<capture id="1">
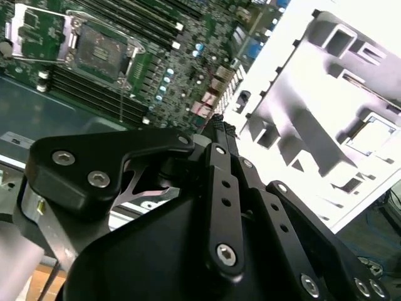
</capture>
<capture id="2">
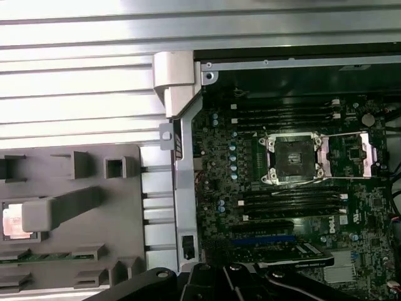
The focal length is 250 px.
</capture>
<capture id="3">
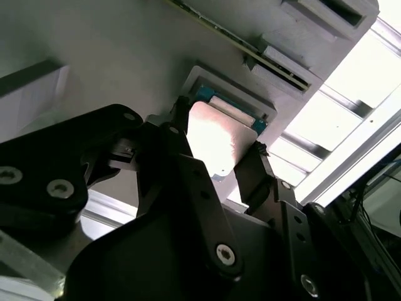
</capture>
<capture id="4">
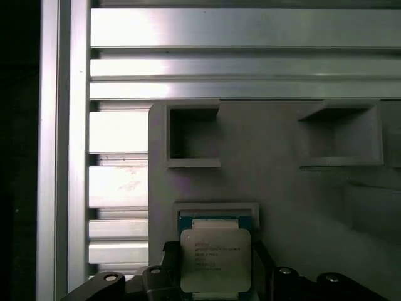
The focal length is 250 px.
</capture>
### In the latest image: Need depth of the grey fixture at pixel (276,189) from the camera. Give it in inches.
7.0 in

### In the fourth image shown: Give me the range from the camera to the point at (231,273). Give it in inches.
5.8 in

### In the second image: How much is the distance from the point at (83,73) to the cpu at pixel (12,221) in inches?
9.4 in

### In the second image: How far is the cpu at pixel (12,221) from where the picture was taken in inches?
13.8 in

